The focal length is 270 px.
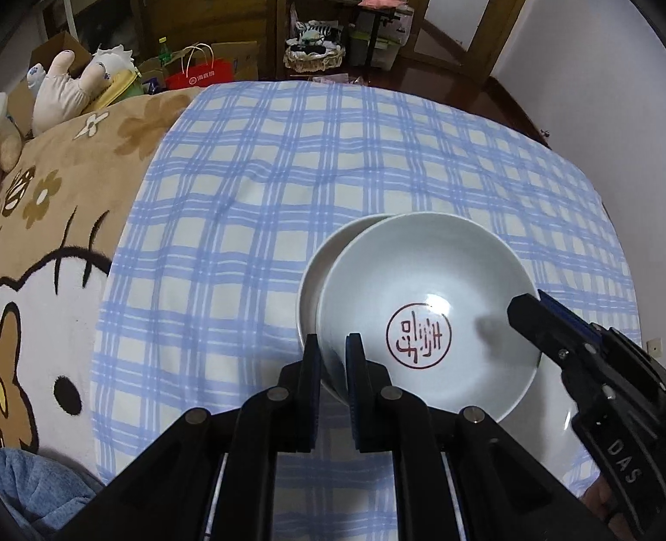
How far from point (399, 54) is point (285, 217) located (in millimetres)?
1938

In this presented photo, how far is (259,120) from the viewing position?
11.81 inches

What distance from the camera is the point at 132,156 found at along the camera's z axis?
262 mm

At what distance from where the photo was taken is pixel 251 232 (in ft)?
0.760

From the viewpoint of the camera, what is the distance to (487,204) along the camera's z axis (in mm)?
271

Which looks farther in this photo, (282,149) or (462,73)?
(462,73)

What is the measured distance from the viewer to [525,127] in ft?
4.044

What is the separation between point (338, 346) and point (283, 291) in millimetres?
96

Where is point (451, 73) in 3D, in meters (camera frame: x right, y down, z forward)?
(0.884, -1.477, 1.447)

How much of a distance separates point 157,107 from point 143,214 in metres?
0.233

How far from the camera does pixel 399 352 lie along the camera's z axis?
147mm

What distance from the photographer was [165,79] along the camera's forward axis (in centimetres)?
61.9

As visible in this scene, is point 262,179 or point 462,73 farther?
point 462,73

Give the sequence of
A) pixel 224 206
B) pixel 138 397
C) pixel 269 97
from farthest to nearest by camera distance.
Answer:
pixel 269 97 > pixel 224 206 > pixel 138 397

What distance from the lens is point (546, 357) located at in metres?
0.200

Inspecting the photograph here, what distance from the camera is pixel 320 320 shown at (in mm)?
119

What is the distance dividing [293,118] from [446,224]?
27.1 centimetres

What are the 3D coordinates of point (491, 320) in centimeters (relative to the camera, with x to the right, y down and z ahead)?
(9.5, 2.9, 13.8)

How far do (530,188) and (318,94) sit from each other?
0.343m

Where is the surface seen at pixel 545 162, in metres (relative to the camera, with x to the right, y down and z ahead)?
(0.391, -0.201, 0.344)

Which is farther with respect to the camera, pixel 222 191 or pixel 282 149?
pixel 282 149

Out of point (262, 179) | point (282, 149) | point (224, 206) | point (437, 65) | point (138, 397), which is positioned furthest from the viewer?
point (437, 65)

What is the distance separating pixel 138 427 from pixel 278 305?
172 millimetres
